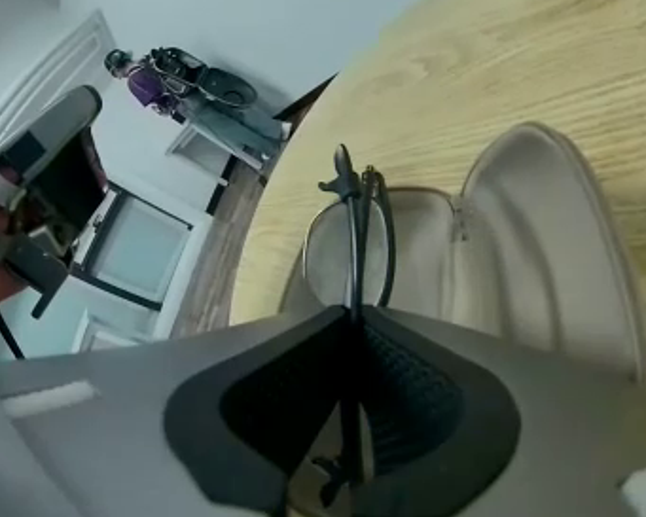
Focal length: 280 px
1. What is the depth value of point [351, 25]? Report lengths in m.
1.429 metres
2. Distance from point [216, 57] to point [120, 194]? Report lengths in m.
1.673 metres
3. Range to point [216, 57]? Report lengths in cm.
197.0 centimetres
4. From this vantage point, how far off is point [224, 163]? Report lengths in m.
3.094 metres
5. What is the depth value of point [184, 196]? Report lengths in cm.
294.9 centimetres
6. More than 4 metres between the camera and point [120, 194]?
no
